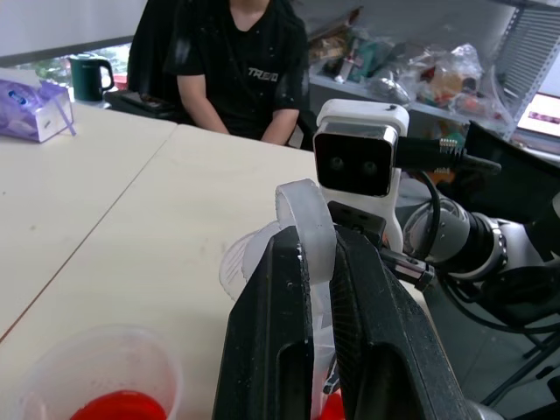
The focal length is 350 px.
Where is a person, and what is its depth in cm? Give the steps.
Position in the image: (236, 61)
Edges: (165, 73), (308, 73)
Size in the image = 308 - 165 = 143 px
Real size ≈ 42.1 cm
Depth = focal length · real size / size in the image = 350 · 42.1 / 143 = 103.0 cm
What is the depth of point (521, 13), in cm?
135.9
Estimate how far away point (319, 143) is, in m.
0.179
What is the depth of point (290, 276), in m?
0.071
